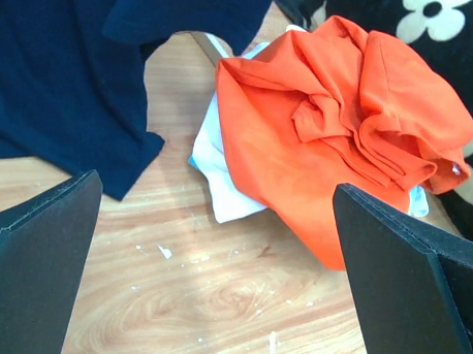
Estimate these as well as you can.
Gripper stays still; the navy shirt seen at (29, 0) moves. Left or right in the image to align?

Right

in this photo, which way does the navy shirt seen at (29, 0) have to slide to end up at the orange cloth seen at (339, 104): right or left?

Right

